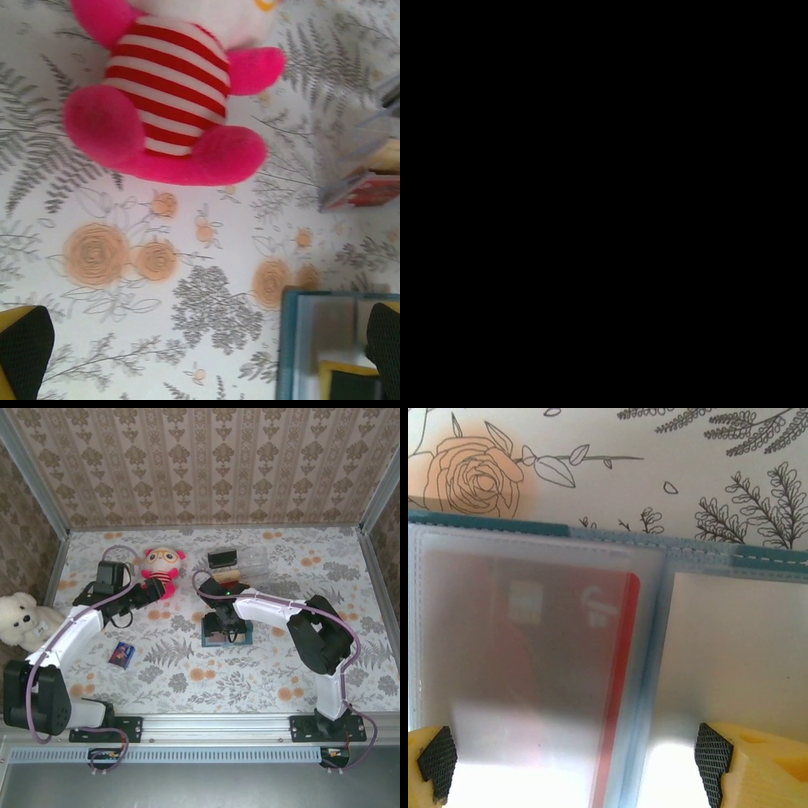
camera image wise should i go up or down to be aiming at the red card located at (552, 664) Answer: Up
